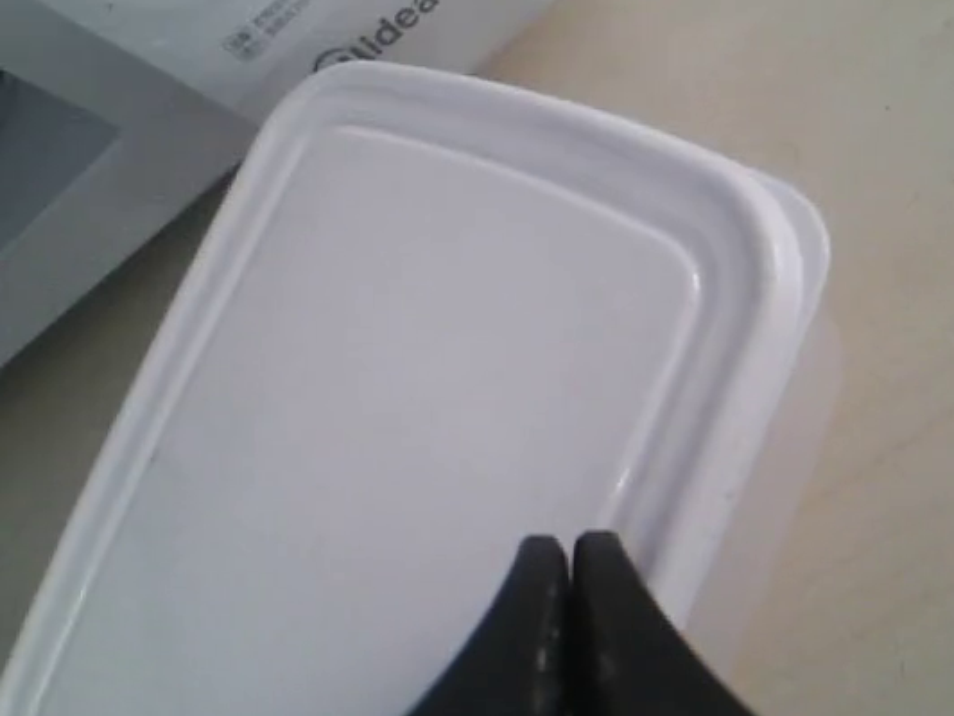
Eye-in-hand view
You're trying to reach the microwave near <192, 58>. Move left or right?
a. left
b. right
a.
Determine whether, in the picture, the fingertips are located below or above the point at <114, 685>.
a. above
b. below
a.
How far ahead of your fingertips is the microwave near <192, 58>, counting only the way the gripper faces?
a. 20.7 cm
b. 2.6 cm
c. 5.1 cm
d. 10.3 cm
d.
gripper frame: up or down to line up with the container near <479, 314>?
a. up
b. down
a.
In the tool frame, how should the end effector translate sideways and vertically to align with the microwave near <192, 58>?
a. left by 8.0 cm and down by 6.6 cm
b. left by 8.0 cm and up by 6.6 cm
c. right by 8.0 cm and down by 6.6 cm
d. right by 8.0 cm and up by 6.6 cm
b.
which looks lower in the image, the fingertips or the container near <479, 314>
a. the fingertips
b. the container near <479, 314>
a.
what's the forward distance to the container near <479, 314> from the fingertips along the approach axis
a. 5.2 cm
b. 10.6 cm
a.
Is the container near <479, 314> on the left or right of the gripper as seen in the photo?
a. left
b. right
a.
